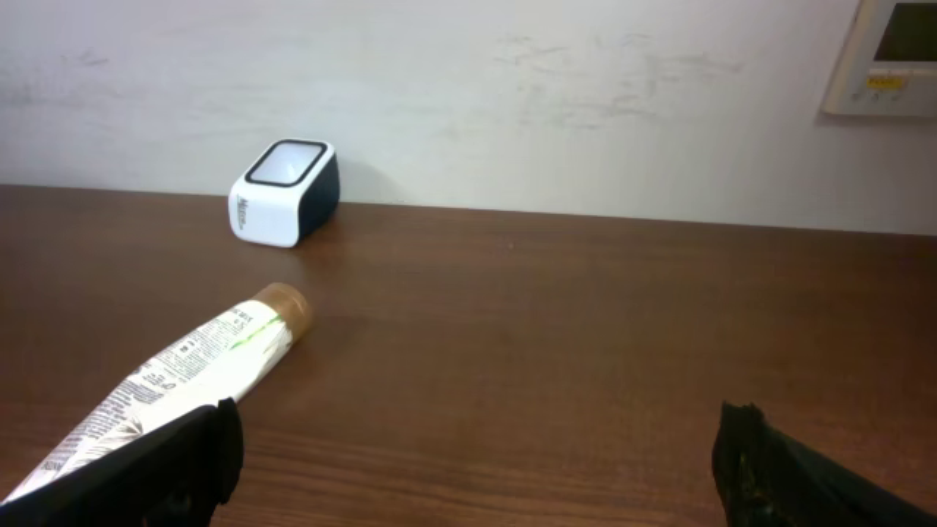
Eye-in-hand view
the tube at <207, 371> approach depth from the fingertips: 6.8 inches
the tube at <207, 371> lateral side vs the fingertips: left
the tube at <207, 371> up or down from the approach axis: down
